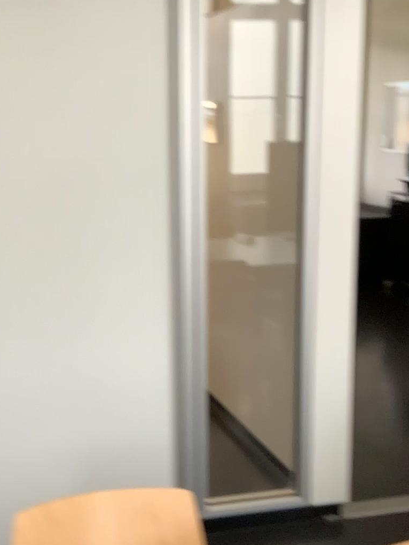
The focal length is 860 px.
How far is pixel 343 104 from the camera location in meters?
3.30

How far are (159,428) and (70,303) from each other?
1.97 feet

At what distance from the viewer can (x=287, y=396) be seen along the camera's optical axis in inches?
155

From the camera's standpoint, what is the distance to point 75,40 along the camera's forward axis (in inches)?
116

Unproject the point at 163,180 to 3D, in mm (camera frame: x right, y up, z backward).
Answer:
(-151, 336, -3135)

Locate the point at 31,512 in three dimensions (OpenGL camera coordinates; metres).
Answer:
(-0.38, -0.53, -1.88)

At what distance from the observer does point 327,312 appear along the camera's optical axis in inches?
139

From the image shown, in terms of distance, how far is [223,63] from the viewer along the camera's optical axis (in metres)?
4.39

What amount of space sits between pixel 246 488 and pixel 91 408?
1.04 m

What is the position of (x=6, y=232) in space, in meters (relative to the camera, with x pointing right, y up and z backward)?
(-0.69, 0.14, -3.00)

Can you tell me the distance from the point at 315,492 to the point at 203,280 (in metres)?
1.47

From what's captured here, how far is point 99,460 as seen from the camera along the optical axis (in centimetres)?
325

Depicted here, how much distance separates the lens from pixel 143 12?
300 cm

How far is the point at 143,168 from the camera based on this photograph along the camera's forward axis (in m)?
3.11

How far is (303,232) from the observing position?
3.68 meters
